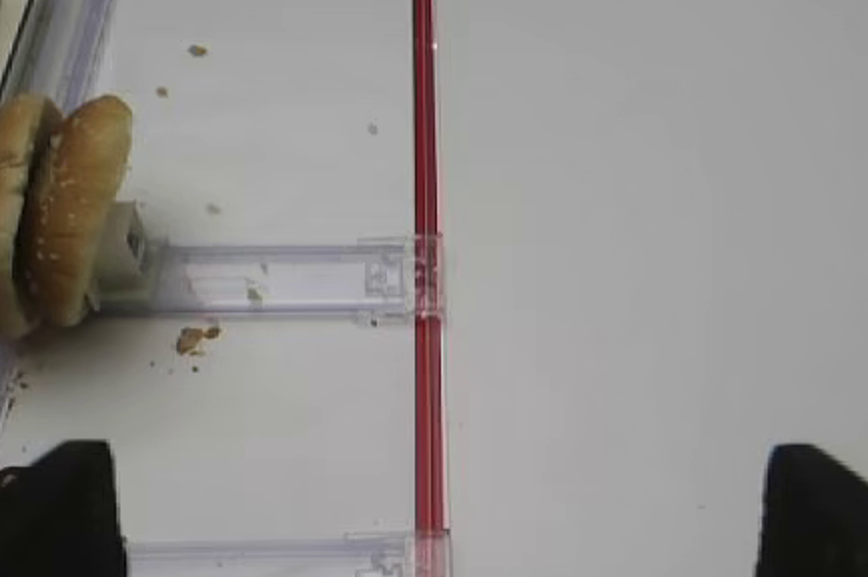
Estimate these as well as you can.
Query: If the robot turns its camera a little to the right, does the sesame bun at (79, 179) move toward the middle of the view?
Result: No
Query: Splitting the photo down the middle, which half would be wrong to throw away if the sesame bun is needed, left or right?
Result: Left
